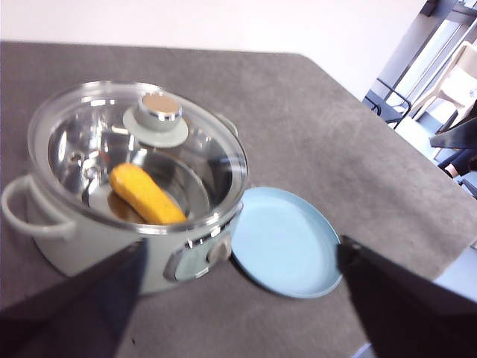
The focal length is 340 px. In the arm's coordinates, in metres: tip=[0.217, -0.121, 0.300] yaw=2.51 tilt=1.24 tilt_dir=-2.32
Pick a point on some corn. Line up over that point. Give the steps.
Corn: at (145, 195)
Spot straight below the gripper: below the image
Error right in the image ≈ -0.057 m
Error up in the image ≈ 0.212 m
Image right, in the arm's axes = (cos(yaw), sin(yaw)) = (cos(2.51), sin(2.51)) = (-0.807, 0.590)
Image up, in the arm's axes = (-sin(yaw), cos(yaw)) = (-0.590, -0.807)
Move = error right * image right + error up * image up = -0.057 * (-0.807, 0.590) + 0.212 * (-0.590, -0.807) = (-0.079, -0.205) m
Target = tip + move = (0.217, -0.121) + (-0.079, -0.205) = (0.138, -0.326) m
Length of the move = sqrt((-0.079)^2 + (-0.205)^2) = 0.220 m
Lined up before moving (within 0.02 m)? 0.220 >= 0.02, so no
